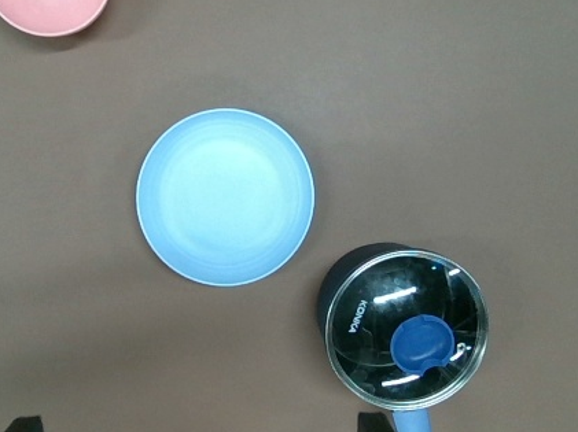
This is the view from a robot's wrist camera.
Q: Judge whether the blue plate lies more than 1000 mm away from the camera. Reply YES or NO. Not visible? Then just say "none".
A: NO
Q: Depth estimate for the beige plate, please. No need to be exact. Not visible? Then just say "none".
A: none
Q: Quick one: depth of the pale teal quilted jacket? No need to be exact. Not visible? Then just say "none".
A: none
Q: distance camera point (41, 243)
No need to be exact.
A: Roughly 595 mm from the viewpoint.
